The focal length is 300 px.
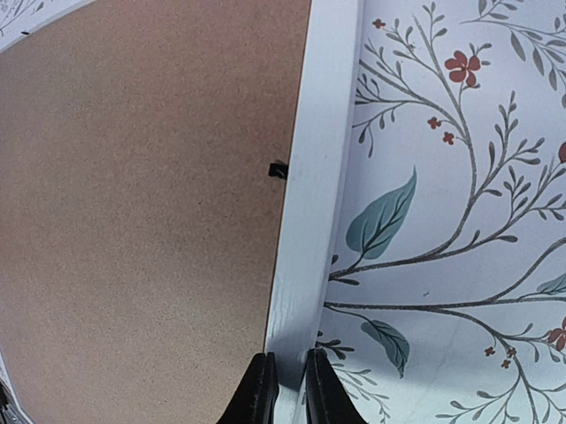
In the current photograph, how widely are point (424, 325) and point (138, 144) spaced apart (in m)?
0.131

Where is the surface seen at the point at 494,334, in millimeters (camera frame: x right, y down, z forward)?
(75, 44, 84)

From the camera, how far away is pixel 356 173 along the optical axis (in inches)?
3.76

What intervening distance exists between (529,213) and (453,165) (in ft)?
0.107

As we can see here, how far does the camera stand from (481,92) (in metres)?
0.080

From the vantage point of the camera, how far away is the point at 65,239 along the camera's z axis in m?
0.136

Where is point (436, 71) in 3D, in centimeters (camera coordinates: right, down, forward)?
(5.0, -4.6, 8.4)

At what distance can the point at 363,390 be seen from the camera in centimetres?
10.1

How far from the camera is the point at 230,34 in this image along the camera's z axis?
0.330 feet

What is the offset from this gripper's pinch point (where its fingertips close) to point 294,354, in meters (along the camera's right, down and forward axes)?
(0.002, -0.003, 0.002)

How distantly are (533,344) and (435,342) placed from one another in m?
0.042

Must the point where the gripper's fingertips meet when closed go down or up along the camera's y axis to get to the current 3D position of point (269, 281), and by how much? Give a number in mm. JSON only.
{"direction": "up", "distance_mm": 28}

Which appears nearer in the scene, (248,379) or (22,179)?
(248,379)

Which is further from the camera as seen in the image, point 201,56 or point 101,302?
point 101,302

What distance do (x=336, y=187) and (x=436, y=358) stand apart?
72 mm

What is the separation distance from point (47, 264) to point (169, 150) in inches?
4.81

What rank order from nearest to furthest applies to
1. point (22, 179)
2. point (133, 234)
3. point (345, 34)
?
1. point (345, 34)
2. point (133, 234)
3. point (22, 179)

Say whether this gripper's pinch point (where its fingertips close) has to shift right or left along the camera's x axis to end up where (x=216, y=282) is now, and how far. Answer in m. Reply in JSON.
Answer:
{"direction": "left", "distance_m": 0.027}

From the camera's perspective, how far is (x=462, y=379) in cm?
8.8

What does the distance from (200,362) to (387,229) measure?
95 millimetres

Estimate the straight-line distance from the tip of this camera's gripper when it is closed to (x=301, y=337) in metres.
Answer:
0.010

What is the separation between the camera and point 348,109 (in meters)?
0.092

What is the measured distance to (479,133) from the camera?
8.2 cm

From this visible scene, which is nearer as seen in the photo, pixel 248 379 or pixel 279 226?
pixel 248 379

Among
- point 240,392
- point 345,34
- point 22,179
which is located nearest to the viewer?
point 240,392

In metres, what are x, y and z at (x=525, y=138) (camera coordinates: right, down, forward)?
(0.080, -0.024, 0.076)

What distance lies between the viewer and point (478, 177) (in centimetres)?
8.3
